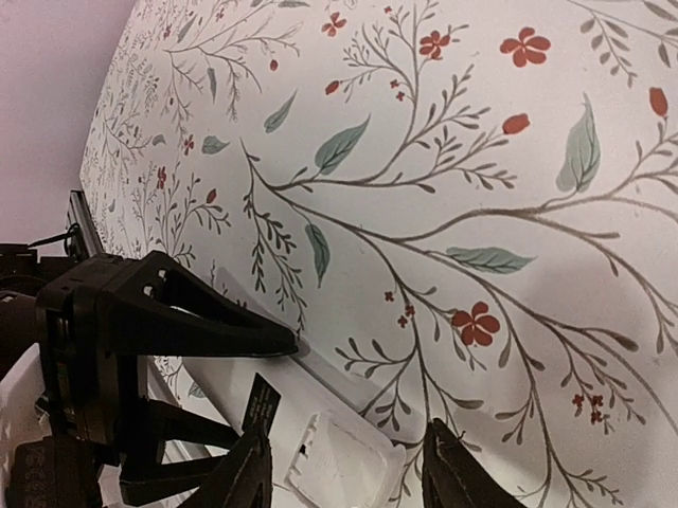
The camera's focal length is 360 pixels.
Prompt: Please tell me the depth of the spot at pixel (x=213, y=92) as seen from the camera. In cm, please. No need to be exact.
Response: Close to 21 cm.

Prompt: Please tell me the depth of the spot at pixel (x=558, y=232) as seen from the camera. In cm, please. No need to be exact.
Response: Close to 9 cm.

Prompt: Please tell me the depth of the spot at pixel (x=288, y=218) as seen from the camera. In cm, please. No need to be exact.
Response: Close to 16 cm.

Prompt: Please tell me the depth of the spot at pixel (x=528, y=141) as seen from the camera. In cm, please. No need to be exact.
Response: Close to 10 cm.

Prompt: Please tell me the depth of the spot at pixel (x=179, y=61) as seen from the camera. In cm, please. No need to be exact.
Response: Close to 25 cm.

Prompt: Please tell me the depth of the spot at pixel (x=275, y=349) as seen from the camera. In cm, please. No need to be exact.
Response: Close to 14 cm.

